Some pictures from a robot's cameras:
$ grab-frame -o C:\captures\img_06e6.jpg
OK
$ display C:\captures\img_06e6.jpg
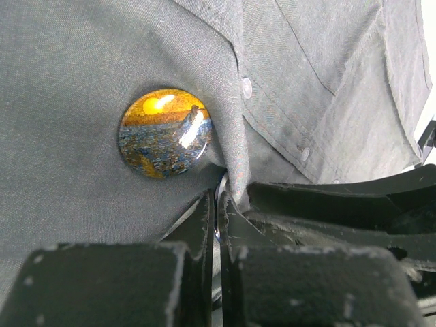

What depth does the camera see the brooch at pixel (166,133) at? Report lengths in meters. It's about 0.110m away.
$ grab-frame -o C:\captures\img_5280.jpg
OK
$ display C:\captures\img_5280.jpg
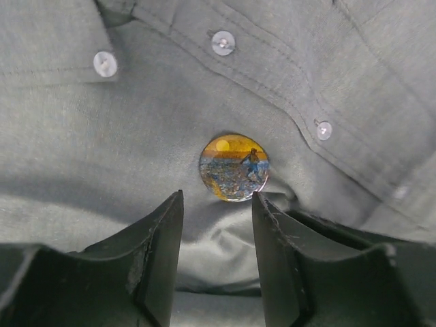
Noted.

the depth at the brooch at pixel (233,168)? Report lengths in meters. Roughly 0.165m from the viewpoint.
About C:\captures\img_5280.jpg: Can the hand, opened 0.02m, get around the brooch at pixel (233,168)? no
